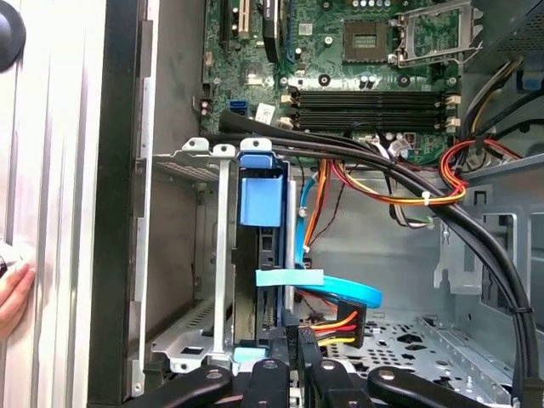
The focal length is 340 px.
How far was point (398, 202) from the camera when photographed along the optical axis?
0.23 meters

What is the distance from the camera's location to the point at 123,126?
0.17 m

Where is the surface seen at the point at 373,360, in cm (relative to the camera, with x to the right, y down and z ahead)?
(7.0, 10.7, 23.2)

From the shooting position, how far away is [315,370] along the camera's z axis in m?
0.11

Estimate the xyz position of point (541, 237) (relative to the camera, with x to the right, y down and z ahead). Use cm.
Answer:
(16.1, 1.8, 19.9)

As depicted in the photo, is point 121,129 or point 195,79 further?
point 195,79

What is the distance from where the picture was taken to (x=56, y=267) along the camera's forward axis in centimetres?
36.1

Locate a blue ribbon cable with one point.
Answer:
[340, 293]

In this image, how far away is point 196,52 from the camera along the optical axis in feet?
1.05

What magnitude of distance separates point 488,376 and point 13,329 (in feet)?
1.45

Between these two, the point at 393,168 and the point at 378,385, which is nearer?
the point at 378,385

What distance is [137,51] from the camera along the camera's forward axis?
0.18m

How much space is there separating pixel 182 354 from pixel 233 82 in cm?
25.1

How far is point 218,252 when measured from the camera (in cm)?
18.9

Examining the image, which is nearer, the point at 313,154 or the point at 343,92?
the point at 313,154

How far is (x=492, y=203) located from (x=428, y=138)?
0.09 m

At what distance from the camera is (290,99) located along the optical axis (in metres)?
0.31

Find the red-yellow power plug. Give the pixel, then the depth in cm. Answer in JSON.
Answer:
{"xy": [336, 326], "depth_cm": 18.0}

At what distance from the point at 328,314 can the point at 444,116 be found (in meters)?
0.21
